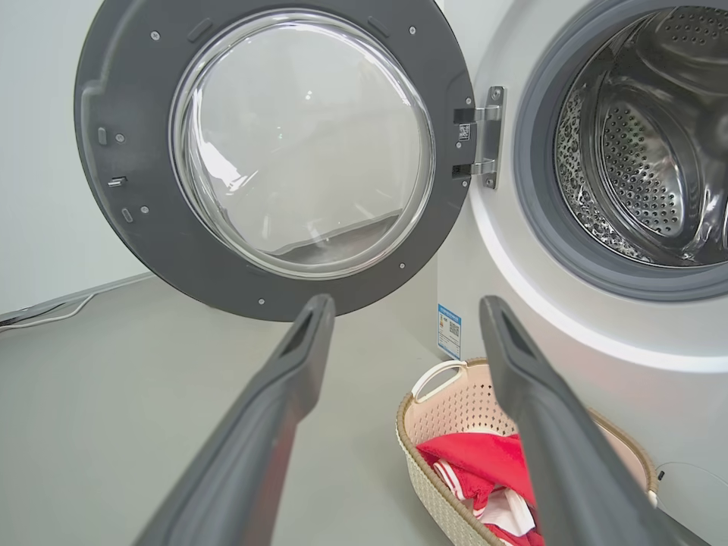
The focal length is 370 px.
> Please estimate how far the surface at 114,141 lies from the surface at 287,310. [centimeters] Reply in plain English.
From the surface at 114,141 to the surface at 287,310 it is 26.6 cm.
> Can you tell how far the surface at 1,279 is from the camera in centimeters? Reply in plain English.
The estimated depth of the surface at 1,279 from the camera is 95.8 cm.
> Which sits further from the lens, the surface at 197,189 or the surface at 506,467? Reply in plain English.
When the surface at 506,467 and the surface at 197,189 are compared by camera distance, the farther is the surface at 506,467.
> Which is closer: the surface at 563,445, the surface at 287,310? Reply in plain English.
Of the surface at 563,445 and the surface at 287,310, the lower depth value goes to the surface at 563,445.
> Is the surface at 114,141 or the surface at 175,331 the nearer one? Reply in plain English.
Of the surface at 175,331 and the surface at 114,141, the one nearer the lens is the surface at 114,141.
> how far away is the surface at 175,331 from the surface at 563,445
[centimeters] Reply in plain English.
distance from the surface at 563,445 to the surface at 175,331 is roughly 101.3 cm
